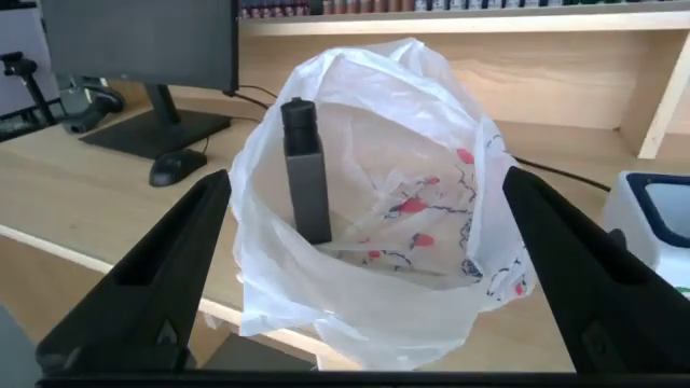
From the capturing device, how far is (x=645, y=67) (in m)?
0.481

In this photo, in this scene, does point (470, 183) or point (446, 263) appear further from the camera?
point (470, 183)

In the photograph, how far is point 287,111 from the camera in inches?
11.67

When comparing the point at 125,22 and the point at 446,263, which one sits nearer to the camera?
the point at 446,263

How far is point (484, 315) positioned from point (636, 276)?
0.217 metres

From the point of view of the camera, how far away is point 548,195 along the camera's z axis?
0.098m

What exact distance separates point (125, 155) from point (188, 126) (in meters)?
0.119

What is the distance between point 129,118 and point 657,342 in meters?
0.891

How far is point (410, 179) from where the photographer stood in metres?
0.448

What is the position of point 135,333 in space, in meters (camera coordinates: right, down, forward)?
(-0.038, 0.025, 0.063)

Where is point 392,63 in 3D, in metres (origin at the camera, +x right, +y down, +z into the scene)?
(0.051, -0.139, 0.374)

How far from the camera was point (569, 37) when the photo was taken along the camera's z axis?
0.503 metres

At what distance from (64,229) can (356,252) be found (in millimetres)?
354

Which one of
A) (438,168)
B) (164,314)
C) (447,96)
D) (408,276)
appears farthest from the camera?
(438,168)

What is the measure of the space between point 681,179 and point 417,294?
0.255 metres

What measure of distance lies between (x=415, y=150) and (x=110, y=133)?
22.58 inches

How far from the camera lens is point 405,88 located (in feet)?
1.254

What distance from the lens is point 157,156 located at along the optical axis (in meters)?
0.565

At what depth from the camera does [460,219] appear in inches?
14.69

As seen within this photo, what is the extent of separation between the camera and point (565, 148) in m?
0.517

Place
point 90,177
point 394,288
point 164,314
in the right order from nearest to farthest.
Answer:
point 164,314 < point 394,288 < point 90,177

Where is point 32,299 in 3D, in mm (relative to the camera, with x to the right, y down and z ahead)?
(-677, 231, 752)

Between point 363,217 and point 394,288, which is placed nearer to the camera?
point 394,288
